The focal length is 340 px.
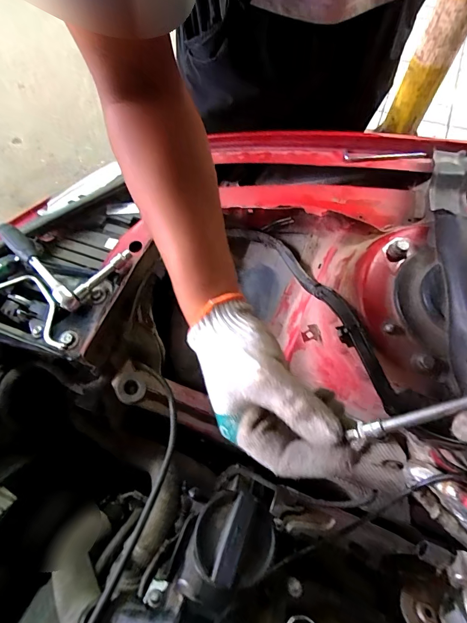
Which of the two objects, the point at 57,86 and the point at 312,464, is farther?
the point at 57,86

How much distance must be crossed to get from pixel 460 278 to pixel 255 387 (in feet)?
0.75

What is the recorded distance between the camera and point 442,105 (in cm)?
151.9

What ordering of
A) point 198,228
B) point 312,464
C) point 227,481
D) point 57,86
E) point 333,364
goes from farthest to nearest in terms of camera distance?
1. point 57,86
2. point 227,481
3. point 333,364
4. point 198,228
5. point 312,464

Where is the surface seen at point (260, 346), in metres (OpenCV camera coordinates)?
(0.020, 0.027, 0.261)

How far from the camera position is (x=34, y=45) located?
158.4cm

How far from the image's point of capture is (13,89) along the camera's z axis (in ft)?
4.92

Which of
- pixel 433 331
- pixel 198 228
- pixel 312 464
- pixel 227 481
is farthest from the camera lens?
pixel 227 481

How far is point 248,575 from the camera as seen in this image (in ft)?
0.92

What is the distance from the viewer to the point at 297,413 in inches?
9.35

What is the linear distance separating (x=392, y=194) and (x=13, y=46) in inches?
76.91

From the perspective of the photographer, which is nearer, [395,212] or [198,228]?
[198,228]

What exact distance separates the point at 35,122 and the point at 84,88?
0.28 metres

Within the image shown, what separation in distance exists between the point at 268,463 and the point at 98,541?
1.329 feet

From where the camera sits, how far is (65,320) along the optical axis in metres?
0.46

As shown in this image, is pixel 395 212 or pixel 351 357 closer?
pixel 351 357

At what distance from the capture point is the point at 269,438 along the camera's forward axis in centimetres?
25.0

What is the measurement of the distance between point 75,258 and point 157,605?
504 mm

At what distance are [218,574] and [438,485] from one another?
23.0 centimetres

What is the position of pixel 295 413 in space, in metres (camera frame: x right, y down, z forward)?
(0.043, 0.071, 0.238)

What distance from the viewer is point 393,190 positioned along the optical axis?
1.514ft

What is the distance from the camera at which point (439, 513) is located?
0.42m

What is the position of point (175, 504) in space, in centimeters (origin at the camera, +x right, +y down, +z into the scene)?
(-8.3, 28.0, 49.1)
